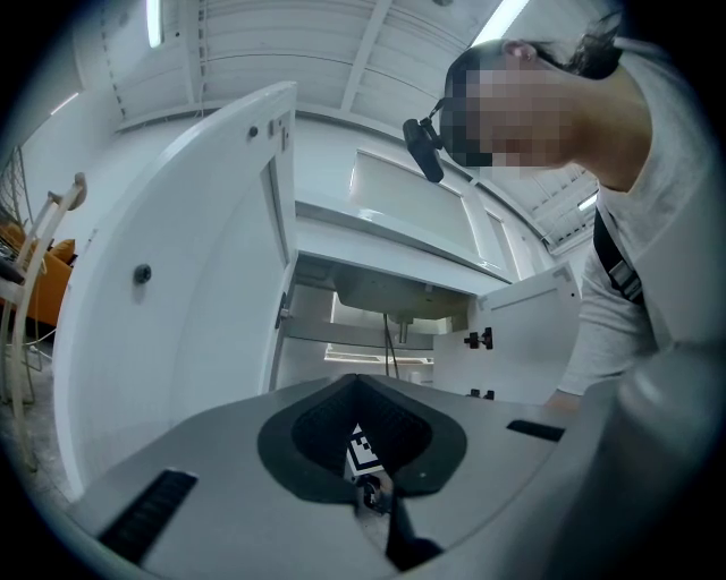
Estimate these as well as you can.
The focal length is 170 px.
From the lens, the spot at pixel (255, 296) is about 17.1 centimetres away.
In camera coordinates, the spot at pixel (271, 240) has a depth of 18.3 centimetres.
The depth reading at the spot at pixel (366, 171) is 154.1 centimetres.
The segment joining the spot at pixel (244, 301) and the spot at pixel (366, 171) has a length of 186.5 centimetres.
